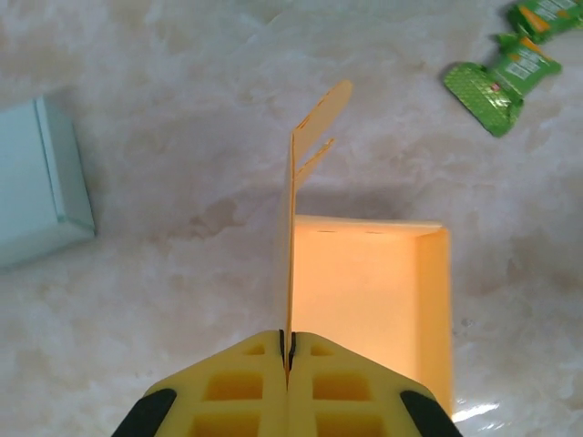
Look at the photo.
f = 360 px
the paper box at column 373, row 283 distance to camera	0.258 m.
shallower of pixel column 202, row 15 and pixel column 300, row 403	Pixel column 300, row 403.
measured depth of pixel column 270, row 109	0.307 m.
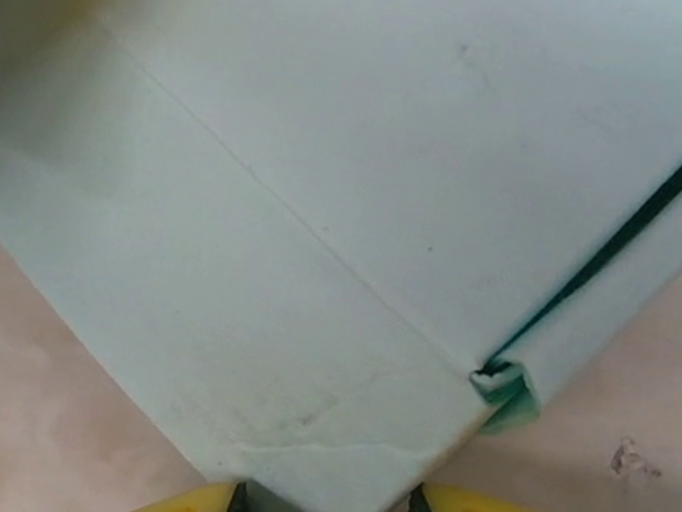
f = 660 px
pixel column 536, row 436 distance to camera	0.107 m.
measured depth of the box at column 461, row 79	0.085 m.
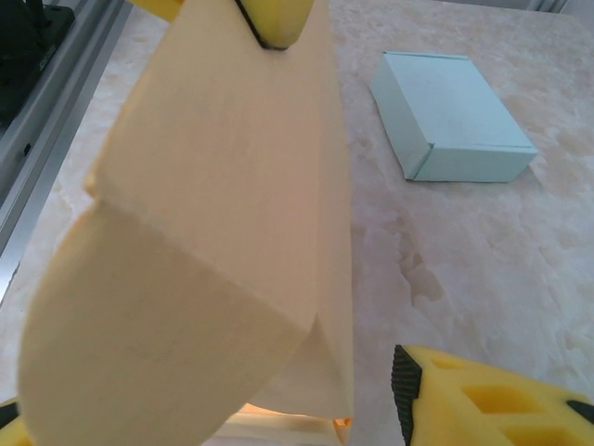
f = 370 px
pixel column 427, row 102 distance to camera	0.333 m.
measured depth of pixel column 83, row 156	0.300 m.
